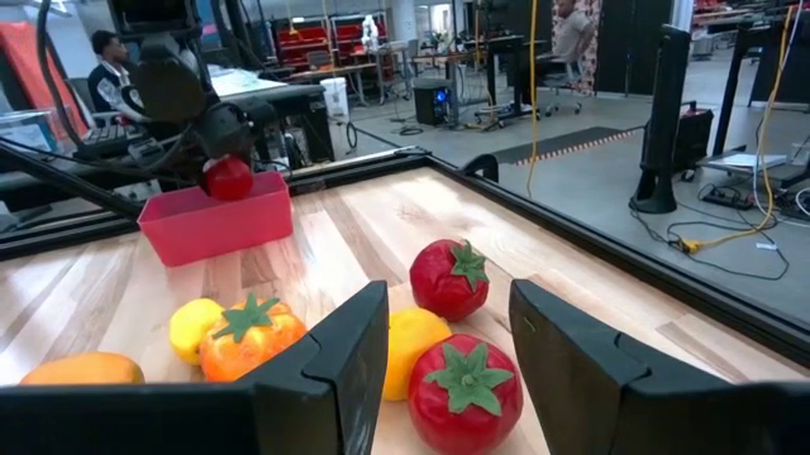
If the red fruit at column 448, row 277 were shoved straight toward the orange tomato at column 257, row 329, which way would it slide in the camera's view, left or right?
left
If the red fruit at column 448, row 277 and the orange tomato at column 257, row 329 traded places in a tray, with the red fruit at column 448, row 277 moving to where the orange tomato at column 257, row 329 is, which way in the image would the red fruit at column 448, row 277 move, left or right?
left
